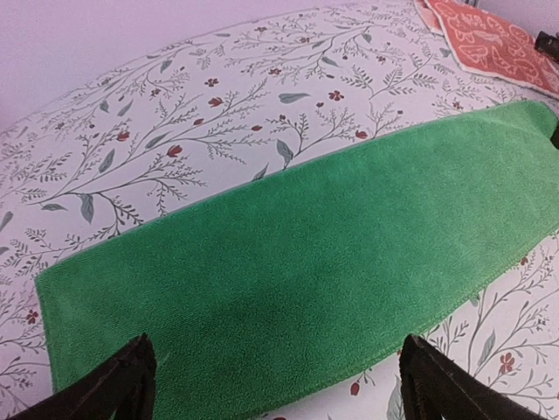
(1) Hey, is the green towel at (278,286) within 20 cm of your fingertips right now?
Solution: Yep.
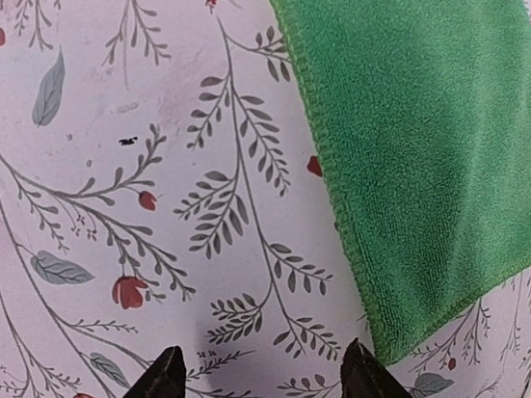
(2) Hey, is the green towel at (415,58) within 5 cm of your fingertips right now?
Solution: Nope.
